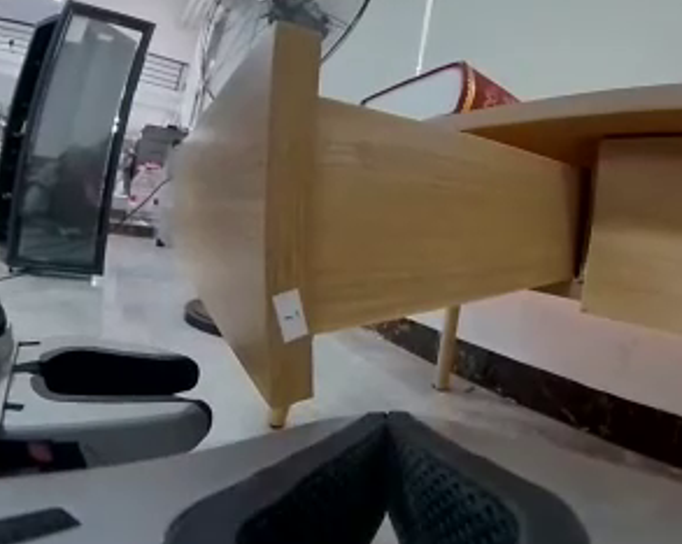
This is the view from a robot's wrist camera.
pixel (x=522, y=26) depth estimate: 917 mm
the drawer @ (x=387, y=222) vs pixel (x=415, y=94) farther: Pixel (x=415, y=94)
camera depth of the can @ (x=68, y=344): Can not visible
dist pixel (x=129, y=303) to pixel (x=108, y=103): 784 mm
